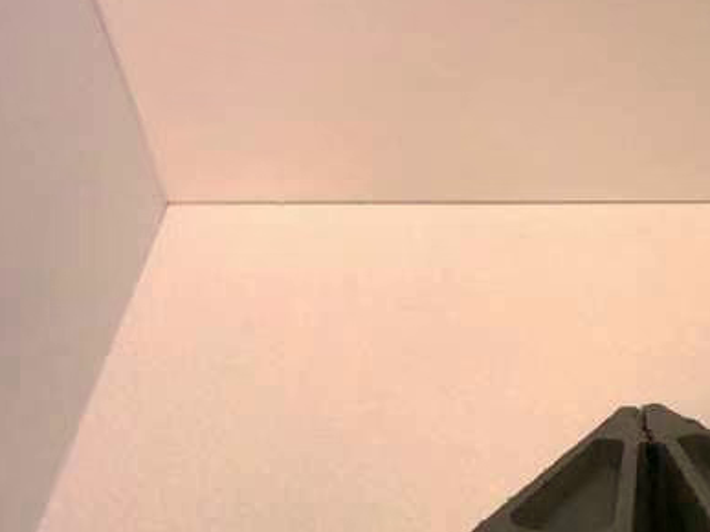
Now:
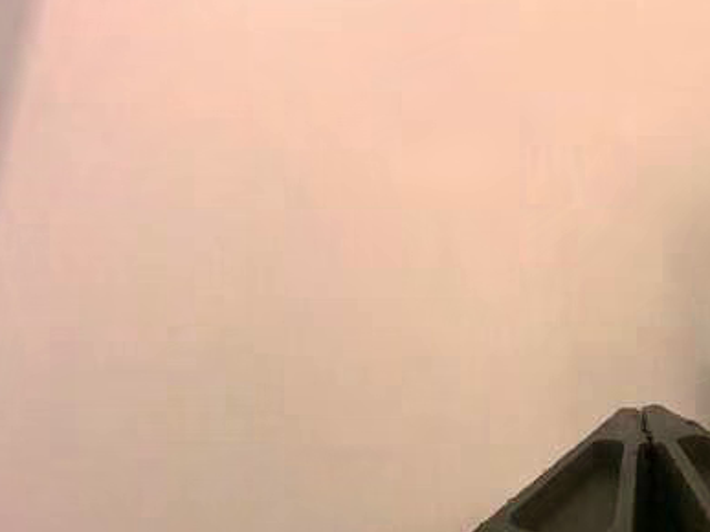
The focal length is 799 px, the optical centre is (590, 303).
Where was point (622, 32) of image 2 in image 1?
[603, 308]
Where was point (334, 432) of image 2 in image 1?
out of view
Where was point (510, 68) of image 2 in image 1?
[509, 336]
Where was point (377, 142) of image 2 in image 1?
[393, 396]
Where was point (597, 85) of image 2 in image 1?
[582, 351]
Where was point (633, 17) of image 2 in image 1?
[613, 296]
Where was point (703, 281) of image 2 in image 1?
hidden
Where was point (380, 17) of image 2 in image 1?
[402, 293]
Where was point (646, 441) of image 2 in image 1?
on the gripper
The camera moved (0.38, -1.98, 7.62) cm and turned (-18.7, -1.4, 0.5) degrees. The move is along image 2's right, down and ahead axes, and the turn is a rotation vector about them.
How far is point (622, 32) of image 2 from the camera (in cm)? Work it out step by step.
Same point in image 1: (603, 308)
Lens distortion: small
With the camera's turn undone = (603, 308) rotated by (18.7, 1.4, -0.5) degrees = (623, 38)
Shift in y = 38 - 32 = 6 px, too small to triangulate
Estimated depth: about 53.0 cm
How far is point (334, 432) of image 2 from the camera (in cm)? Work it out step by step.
Same point in image 1: out of view, so can't triangulate
Estimated depth: about 42.1 cm
